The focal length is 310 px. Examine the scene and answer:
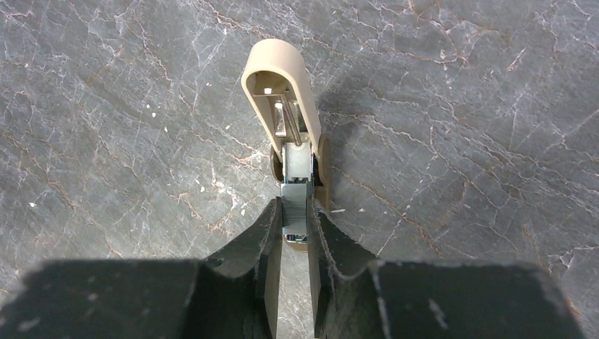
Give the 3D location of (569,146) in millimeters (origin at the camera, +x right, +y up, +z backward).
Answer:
(129, 11, -144)

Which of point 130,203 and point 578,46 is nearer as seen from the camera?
point 578,46

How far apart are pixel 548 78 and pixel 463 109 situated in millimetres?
39

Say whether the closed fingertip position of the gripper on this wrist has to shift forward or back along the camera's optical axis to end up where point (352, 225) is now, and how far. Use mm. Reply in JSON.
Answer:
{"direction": "forward", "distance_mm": 23}

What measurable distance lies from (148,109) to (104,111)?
0.122 feet

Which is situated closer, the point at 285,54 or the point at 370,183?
the point at 285,54

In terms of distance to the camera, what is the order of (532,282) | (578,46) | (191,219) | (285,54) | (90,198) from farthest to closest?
(90,198) → (191,219) → (578,46) → (285,54) → (532,282)

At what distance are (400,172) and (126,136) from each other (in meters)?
0.18

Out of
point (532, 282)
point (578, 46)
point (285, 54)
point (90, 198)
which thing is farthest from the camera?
point (90, 198)

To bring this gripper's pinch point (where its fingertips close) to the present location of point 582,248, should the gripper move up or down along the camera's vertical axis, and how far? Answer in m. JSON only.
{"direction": "down", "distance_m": 0.020}

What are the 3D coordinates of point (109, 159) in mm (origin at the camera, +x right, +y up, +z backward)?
(-133, 7, -214)

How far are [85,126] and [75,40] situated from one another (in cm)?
6.2

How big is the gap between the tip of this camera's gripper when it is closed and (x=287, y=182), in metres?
0.01

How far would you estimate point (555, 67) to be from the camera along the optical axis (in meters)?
0.14

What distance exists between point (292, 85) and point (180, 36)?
118 millimetres

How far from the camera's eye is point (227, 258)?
0.256 ft

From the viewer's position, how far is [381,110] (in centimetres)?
16.5

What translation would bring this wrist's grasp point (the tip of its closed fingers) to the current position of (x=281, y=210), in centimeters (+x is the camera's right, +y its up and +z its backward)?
(-0.5, 0.0, 2.0)

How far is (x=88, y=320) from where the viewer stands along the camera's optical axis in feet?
0.10

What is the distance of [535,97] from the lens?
146 mm

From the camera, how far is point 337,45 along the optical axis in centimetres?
16.9

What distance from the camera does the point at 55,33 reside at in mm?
222

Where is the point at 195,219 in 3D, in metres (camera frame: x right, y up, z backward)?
(-0.067, -0.032, -0.199)

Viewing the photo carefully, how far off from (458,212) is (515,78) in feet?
0.23

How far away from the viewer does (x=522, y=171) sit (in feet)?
0.49

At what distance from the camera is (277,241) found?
0.343 ft

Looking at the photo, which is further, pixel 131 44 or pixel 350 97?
pixel 131 44
